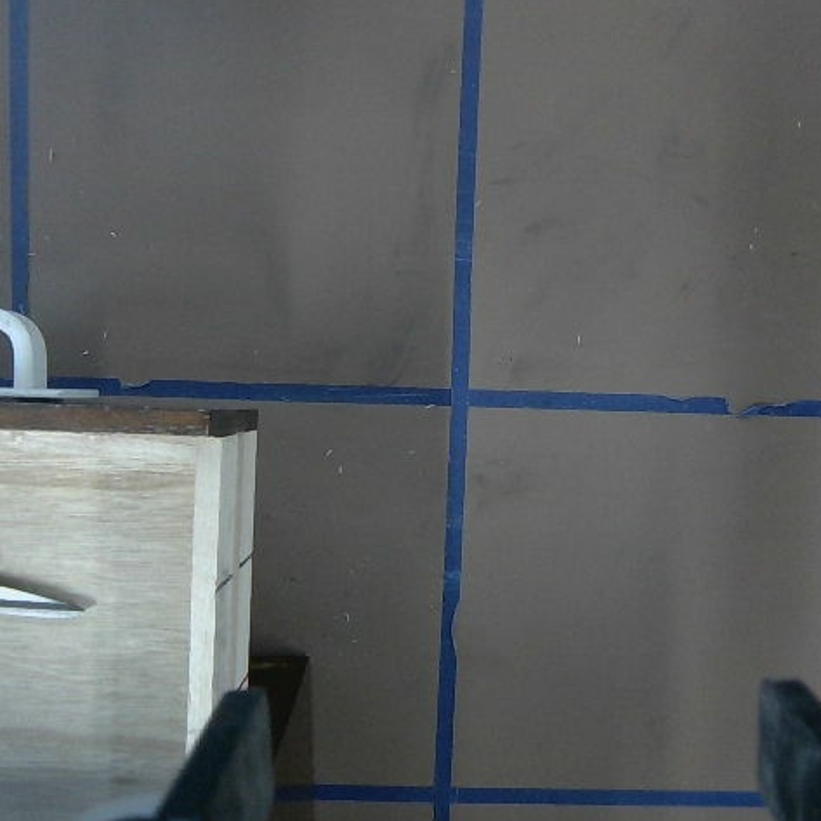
What's the hand-relative offset to the white bar handle?
(1) 16.9 cm to the right, 6.5 cm up, 14.5 cm forward (2) 16.9 cm to the left, 6.5 cm up, 14.5 cm forward (3) 16.9 cm to the left, 6.5 cm down, 14.5 cm forward (4) 16.9 cm to the right, 6.5 cm down, 14.5 cm forward
2
